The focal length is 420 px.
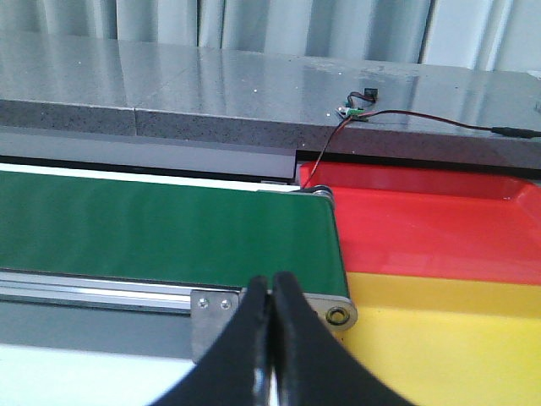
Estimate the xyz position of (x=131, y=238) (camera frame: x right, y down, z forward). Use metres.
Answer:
(-0.108, 0.036, 0.331)

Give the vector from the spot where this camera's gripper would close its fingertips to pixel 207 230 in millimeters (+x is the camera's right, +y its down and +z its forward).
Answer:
(-54, -1, 233)

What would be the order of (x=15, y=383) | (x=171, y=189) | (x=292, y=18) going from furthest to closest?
(x=292, y=18)
(x=171, y=189)
(x=15, y=383)

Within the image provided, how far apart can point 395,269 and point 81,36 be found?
104.2cm

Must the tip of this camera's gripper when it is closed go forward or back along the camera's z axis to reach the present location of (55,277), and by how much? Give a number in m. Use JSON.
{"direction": "forward", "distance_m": 0.173}

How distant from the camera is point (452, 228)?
517mm

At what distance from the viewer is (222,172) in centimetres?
61.2

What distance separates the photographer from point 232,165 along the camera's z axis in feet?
1.988

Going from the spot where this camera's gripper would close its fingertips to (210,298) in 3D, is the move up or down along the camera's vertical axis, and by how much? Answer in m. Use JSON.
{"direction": "down", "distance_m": 0.041}

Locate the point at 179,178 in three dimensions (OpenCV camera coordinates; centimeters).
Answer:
(-12.7, -2.1, 60.1)

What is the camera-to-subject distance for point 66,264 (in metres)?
0.298

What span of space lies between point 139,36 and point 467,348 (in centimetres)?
109.5

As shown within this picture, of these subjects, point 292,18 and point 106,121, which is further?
point 292,18

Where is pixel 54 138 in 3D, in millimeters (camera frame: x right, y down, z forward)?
(-301, -77, 593)

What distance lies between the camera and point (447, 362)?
326mm

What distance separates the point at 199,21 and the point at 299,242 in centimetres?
93.3

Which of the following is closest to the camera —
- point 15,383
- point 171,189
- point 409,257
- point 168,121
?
point 15,383

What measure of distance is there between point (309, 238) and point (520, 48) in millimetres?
1081

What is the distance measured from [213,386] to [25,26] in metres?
1.377

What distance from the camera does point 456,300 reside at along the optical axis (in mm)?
373

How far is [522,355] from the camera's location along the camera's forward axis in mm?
338

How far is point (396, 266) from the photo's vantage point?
0.436 metres

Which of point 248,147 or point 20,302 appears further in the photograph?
point 248,147

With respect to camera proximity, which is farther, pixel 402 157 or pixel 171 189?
pixel 402 157

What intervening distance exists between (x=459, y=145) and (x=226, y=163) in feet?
1.044

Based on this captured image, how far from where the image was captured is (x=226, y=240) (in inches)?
13.28

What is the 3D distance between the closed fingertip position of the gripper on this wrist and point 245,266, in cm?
19.5
